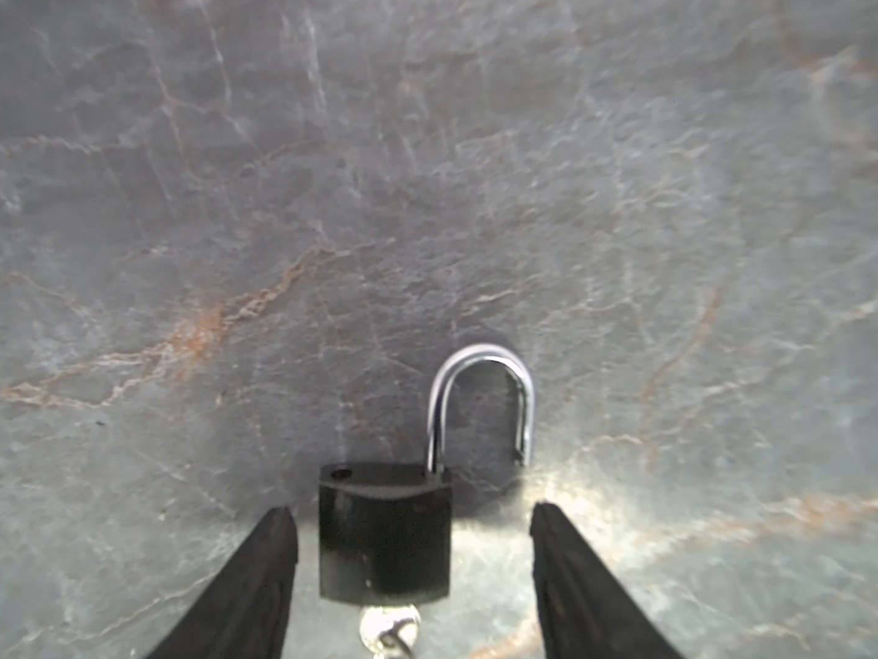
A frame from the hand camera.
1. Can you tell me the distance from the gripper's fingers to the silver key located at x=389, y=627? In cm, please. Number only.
3.8
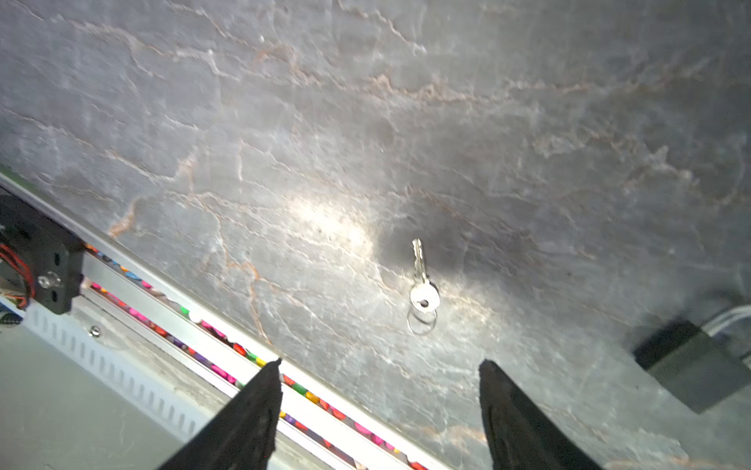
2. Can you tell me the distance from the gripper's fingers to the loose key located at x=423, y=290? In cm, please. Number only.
6.3
